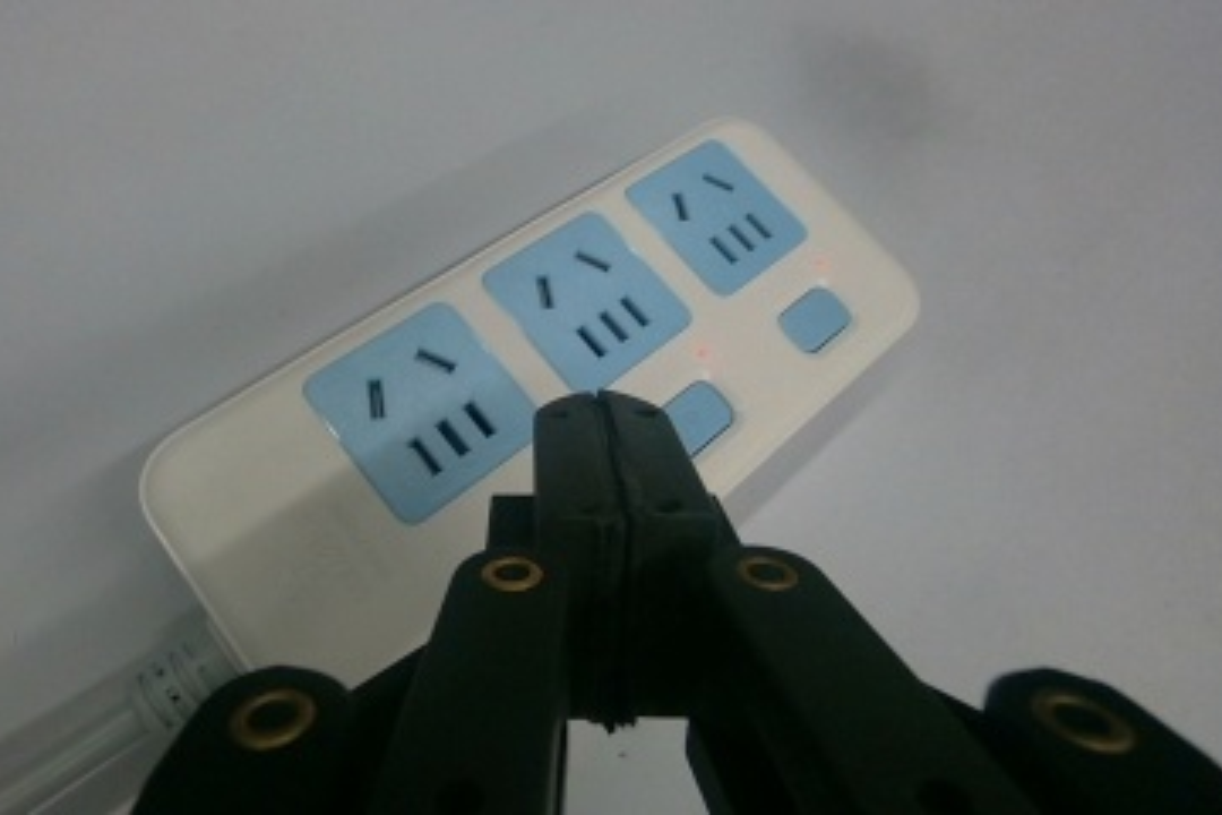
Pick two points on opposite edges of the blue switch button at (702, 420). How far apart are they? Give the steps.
True size: about 1.1 cm
Edges: (682, 395), (716, 437)
Size in pixels = sqrt((716 - 682)^2 + (437 - 395)^2) = 54 px
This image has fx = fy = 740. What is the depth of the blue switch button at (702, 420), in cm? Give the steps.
Depth = focal length * true size / size in pixels = 740 * 1.1 / 54 = 15.1 cm
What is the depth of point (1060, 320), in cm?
22.2
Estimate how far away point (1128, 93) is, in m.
0.272
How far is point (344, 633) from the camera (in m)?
0.122
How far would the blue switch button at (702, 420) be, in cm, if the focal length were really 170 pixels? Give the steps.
Depth = focal length * true size / size in pixels = 170 * 1.1 / 54 = 3.5 cm
